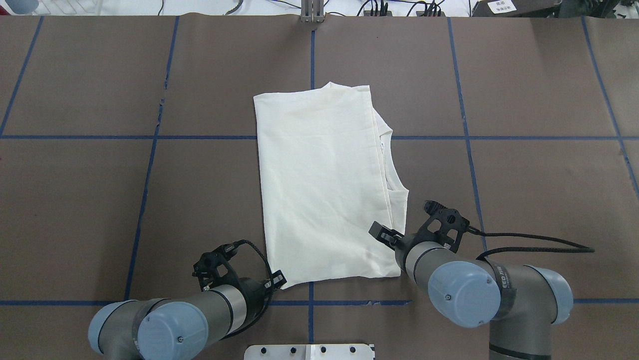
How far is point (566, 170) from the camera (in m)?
0.867
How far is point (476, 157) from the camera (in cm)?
88.7
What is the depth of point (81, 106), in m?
0.927
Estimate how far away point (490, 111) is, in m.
0.933
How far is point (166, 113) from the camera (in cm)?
92.2
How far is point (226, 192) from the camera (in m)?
0.850
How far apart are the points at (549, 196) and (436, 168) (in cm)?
27.9
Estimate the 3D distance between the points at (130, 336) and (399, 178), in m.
0.631
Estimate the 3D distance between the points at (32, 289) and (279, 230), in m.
0.547
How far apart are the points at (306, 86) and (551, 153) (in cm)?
65.9
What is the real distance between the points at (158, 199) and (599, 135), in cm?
112.5
